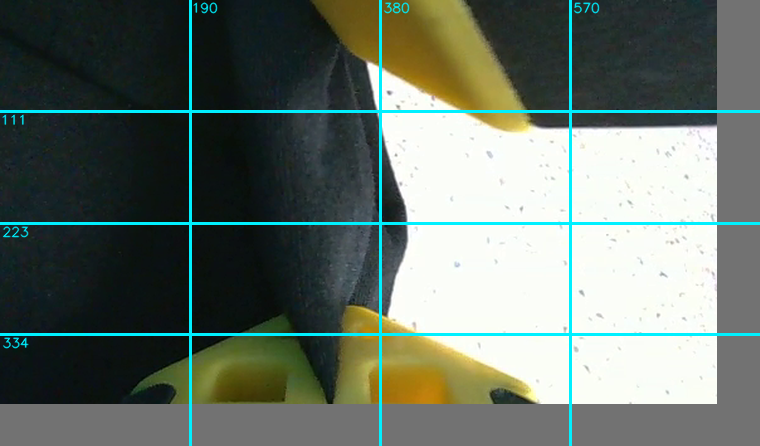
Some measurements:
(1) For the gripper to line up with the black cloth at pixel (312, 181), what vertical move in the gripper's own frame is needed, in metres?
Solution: 0.032 meters up
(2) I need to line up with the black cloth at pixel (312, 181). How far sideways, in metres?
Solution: 0.003 meters to the left
